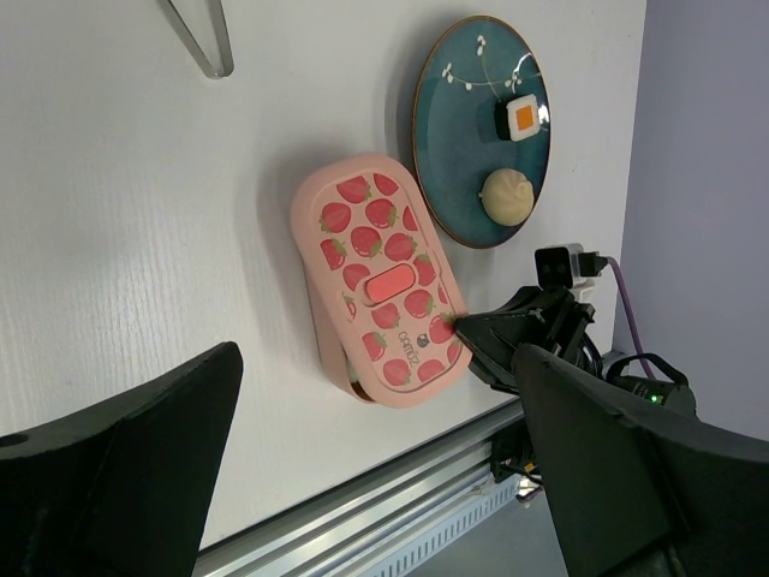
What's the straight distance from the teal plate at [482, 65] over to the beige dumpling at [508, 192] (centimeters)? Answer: ~13 cm
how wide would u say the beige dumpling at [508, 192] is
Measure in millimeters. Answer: Something like 54 mm.
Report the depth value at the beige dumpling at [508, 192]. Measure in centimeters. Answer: 47 cm.
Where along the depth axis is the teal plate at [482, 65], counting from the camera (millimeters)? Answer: The depth is 453 mm.
